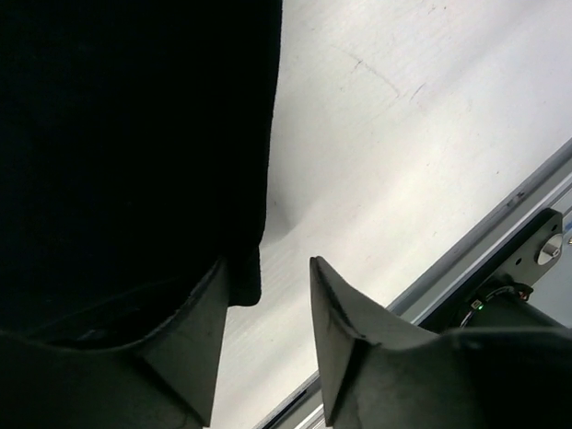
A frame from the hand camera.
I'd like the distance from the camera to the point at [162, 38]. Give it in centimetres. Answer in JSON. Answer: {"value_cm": 10.5}
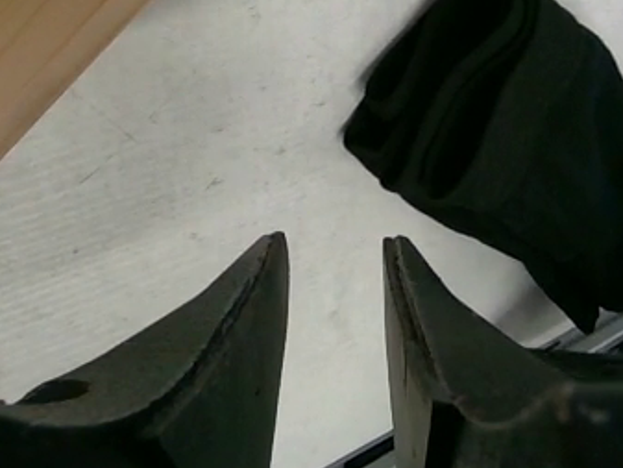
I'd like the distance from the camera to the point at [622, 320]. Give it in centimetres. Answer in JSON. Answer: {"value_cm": 46.7}
